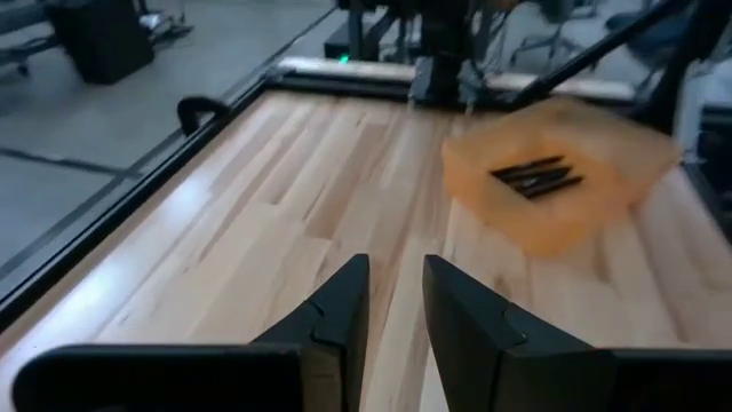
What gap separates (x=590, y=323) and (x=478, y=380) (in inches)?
14.05

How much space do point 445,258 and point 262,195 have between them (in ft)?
0.872

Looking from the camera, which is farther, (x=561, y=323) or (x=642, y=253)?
(x=642, y=253)

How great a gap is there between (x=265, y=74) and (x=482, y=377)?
0.840 meters

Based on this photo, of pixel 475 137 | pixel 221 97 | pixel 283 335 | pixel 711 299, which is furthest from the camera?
pixel 221 97

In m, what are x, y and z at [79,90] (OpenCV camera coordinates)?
(-2.425, -0.990, 3.069)

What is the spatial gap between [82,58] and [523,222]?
3.875m

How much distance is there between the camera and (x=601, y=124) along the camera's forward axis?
54.2 cm

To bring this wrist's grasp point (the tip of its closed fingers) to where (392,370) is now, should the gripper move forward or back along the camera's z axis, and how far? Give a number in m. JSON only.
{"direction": "forward", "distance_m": 0.218}

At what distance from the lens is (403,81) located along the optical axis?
0.766 meters

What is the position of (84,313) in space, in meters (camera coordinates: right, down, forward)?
(-0.295, 0.108, 0.379)

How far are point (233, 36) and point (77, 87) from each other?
5.355 feet

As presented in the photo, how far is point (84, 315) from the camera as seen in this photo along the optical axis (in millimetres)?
377

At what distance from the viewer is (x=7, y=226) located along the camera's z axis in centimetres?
184.5

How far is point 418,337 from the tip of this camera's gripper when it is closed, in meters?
0.264

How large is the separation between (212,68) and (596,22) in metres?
3.611

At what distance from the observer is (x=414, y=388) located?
0.315m

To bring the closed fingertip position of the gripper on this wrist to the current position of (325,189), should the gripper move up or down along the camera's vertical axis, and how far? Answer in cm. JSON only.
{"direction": "up", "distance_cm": 4.7}

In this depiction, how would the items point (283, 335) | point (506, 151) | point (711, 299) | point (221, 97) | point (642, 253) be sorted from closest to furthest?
point (283, 335)
point (711, 299)
point (642, 253)
point (506, 151)
point (221, 97)

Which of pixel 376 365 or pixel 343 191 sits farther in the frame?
pixel 343 191

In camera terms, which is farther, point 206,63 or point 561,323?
point 206,63

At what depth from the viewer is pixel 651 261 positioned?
409mm

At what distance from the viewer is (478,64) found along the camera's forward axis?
0.675 metres

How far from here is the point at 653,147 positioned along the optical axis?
488 millimetres

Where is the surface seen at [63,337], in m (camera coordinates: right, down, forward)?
(-0.299, 0.125, 0.358)

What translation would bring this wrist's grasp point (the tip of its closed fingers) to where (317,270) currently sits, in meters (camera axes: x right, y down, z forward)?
(-0.068, 0.050, 0.305)

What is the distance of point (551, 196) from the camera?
498 mm
